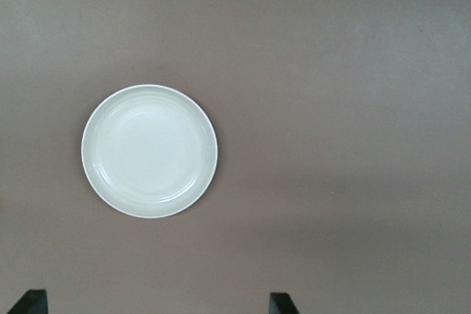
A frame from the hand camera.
**Question:** I'm about to grab the plate at (x=148, y=149). How wide is it? Measure in cm.
**Answer:** 20.0 cm

